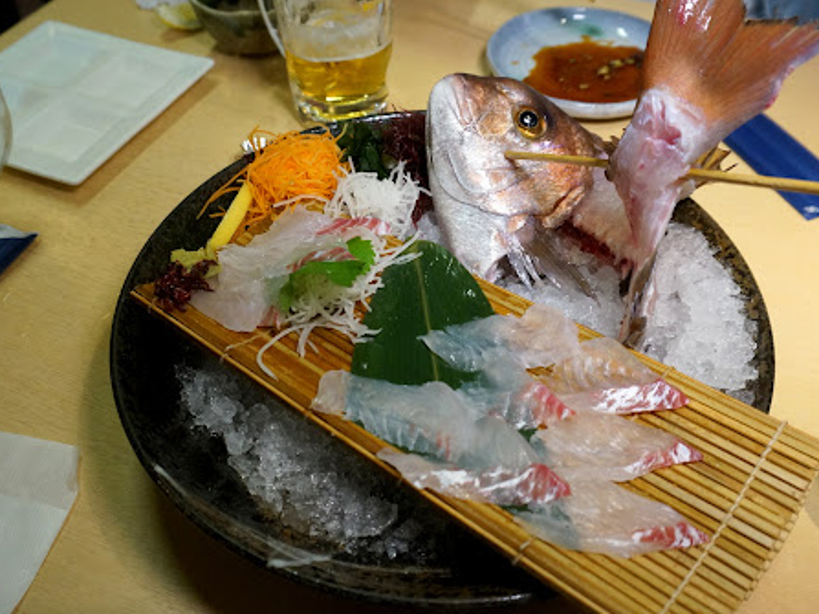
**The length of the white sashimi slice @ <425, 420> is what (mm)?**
The estimate for the length of the white sashimi slice @ <425, 420> is 79 millimetres.

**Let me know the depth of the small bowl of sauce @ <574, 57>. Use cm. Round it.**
The depth of the small bowl of sauce @ <574, 57> is 57 centimetres.

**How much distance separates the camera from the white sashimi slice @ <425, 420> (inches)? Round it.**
The estimated depth of the white sashimi slice @ <425, 420> from the camera is 11 inches.

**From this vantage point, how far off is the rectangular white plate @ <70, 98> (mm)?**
From the viewpoint of this photo, the rectangular white plate @ <70, 98> is 529 millimetres away.

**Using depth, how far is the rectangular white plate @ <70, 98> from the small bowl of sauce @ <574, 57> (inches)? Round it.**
Between the rectangular white plate @ <70, 98> and the small bowl of sauce @ <574, 57>, the distance is 13 inches.

